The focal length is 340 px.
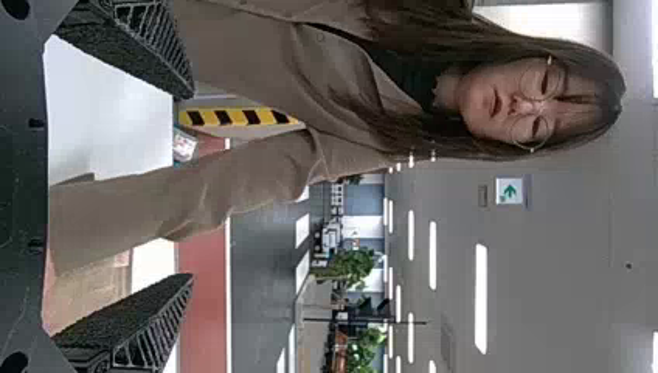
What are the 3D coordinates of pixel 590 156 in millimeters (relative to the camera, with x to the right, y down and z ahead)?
(1694, -188, 2158)

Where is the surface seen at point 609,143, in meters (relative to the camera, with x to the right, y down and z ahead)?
(1.683, -0.249, 2.000)

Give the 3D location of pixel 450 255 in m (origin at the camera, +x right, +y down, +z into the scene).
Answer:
(1.923, 1.114, 5.303)

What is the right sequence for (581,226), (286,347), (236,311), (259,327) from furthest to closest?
(286,347) → (259,327) → (236,311) → (581,226)

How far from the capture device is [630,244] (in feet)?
6.070

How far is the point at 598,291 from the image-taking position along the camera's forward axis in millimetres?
2100

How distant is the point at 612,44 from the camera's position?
6.461ft

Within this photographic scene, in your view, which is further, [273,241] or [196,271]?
[273,241]

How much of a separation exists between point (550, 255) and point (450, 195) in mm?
2811

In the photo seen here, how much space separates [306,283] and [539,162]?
6.082 m

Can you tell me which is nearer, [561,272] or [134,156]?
[134,156]

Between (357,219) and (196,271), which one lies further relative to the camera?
(357,219)

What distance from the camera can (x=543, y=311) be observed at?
268.9cm

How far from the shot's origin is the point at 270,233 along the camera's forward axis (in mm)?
4813

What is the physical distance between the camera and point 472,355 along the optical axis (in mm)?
4297

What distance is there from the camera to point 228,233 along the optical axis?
3.230m

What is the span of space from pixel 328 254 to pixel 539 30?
8.299 meters

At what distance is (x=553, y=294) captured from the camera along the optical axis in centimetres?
256.3

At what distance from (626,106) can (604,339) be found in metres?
1.405

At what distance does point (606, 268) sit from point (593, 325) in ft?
1.353

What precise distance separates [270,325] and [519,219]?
137.12 inches

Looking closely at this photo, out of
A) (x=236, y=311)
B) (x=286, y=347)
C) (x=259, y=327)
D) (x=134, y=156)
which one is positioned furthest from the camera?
(x=286, y=347)

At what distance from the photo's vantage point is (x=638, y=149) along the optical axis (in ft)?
5.887
